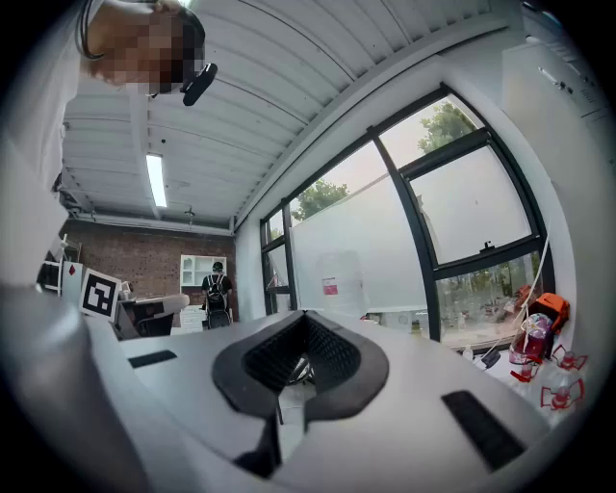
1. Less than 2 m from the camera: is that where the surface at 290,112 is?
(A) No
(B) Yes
(B)
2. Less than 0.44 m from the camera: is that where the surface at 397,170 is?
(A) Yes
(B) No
(B)
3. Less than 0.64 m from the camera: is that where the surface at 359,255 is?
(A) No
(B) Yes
(A)
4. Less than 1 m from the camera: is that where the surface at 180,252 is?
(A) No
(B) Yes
(A)
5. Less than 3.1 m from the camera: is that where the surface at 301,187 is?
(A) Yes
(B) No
(A)
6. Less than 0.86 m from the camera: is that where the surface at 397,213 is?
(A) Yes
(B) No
(B)
